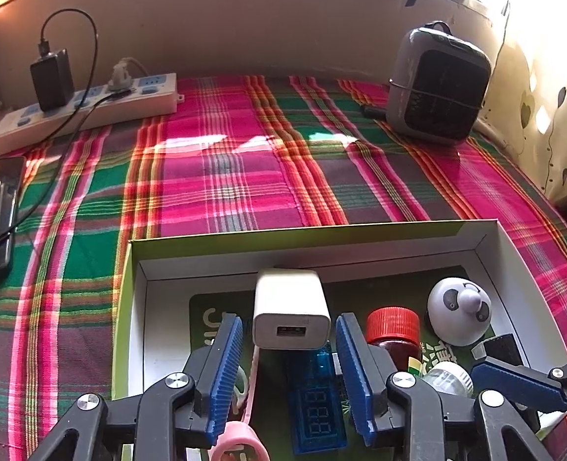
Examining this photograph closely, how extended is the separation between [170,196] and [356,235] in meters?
0.136

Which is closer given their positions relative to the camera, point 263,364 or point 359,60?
point 263,364

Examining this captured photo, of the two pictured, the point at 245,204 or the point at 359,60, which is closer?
the point at 245,204

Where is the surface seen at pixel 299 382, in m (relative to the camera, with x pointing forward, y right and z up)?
(0.121, 0.007, -0.066)

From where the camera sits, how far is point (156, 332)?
14.2cm

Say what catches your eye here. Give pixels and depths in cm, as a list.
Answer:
- white charger (291, 309): 12.4 cm
- box (493, 237): 18.8 cm

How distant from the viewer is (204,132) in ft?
0.916

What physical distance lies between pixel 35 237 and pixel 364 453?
0.253 meters

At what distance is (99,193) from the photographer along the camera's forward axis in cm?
20.5

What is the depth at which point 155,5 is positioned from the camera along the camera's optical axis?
0.321 meters

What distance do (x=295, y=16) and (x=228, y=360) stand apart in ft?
1.515

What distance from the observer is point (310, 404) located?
0.380ft

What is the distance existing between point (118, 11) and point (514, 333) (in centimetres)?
58.5

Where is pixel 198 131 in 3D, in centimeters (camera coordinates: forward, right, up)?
(28.0, -8.3, 9.8)

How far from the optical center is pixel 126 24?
1.077ft

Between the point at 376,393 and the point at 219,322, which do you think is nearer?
the point at 376,393

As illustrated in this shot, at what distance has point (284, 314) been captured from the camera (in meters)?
0.122

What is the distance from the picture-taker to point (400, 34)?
0.406 meters
